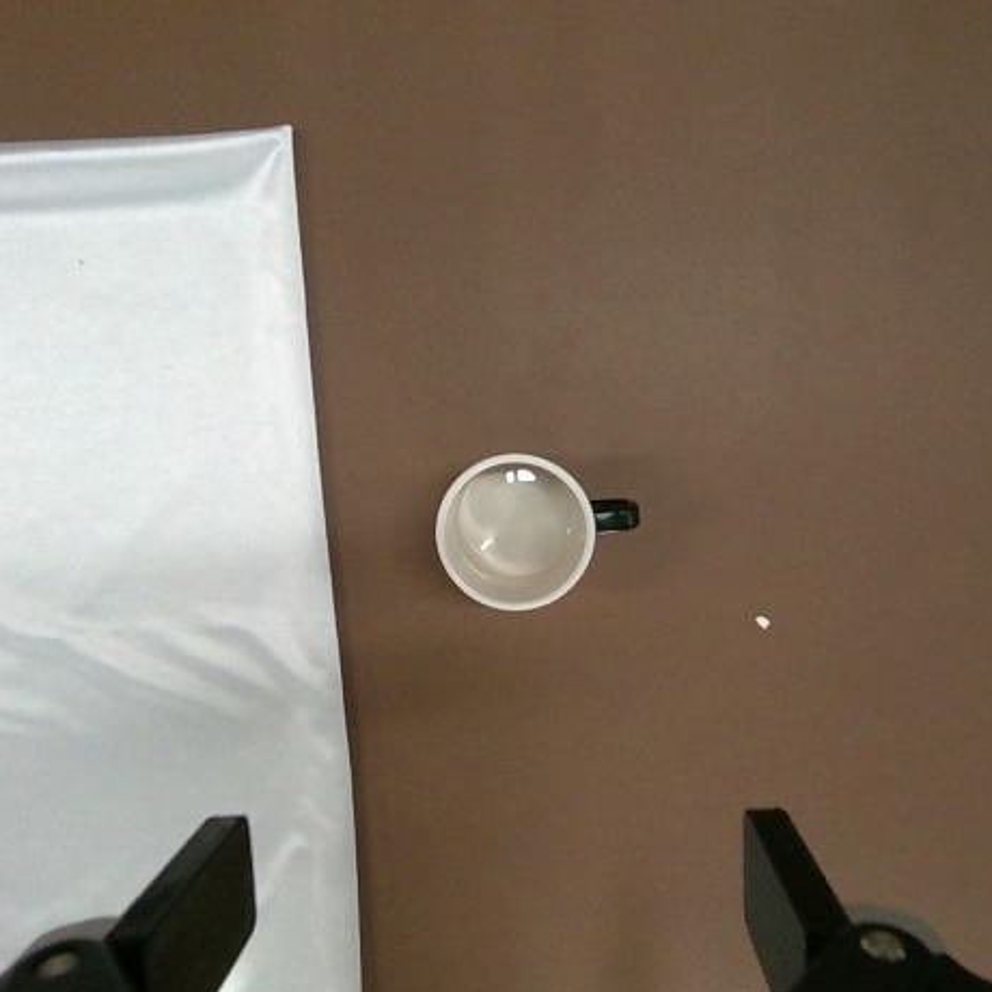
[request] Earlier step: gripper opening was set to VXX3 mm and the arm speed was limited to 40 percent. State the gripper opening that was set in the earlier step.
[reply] VXX3 mm
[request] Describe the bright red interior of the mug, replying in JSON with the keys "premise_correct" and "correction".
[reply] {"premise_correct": false, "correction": "The inside of the mug is whitish, not bright red."}
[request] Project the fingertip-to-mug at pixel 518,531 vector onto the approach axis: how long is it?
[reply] 41.8 cm
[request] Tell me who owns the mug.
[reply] The photo can't show who owns the mug.
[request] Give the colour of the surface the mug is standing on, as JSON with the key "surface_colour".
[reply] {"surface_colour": "brown"}
